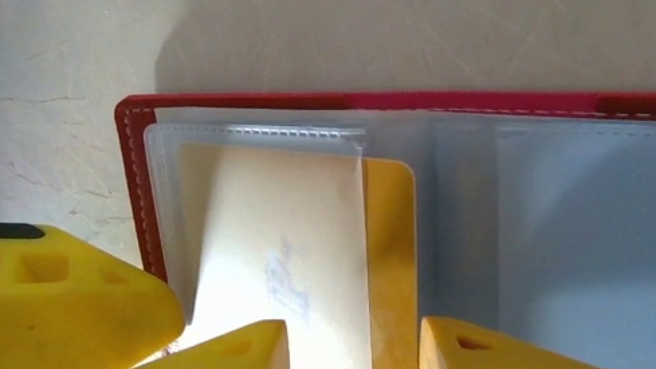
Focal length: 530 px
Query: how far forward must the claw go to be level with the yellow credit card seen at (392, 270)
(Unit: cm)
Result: ~0.7 centimetres
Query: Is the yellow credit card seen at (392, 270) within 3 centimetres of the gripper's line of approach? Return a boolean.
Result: true
